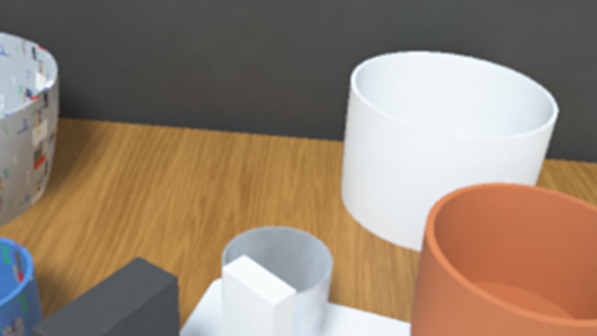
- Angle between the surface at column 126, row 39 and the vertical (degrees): 0
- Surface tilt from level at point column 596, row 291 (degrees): 87
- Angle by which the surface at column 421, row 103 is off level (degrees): 89
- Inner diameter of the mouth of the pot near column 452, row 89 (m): 0.158
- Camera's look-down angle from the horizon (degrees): 31
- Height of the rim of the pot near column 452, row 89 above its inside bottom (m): 0.095
